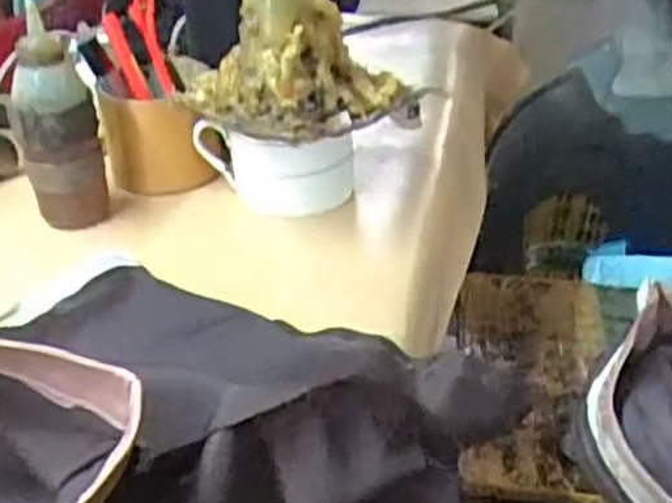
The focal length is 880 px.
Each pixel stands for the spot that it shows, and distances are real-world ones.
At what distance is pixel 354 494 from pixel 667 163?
0.641m

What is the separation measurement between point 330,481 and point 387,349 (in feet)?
0.420

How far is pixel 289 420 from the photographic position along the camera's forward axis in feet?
1.092

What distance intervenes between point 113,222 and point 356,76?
206mm

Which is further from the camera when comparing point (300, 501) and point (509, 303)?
point (509, 303)

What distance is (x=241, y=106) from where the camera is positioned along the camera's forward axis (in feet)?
1.806

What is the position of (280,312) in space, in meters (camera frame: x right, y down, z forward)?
(-0.044, 0.048, 0.692)

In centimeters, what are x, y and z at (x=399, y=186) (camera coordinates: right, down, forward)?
(4.8, -5.0, 66.5)

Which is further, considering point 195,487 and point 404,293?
point 404,293

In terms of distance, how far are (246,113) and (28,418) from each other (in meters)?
0.251

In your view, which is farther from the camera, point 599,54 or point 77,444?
point 599,54

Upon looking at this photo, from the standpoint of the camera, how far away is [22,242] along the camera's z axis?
0.608 metres

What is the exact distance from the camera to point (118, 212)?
63.0 cm

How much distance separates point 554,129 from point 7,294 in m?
0.512

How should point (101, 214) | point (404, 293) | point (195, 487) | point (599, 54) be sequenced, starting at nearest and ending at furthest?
point (195, 487) < point (101, 214) < point (404, 293) < point (599, 54)

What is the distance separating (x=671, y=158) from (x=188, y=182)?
1.638 feet

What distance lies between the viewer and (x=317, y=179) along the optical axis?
1.890 ft

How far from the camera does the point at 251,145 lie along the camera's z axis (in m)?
0.561

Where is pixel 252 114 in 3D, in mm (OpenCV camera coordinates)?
(-52, -85, 544)

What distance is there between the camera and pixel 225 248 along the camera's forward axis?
0.623 metres

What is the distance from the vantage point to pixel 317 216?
609 mm

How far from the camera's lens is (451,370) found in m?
0.443

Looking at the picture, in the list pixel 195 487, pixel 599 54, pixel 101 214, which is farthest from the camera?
pixel 599 54
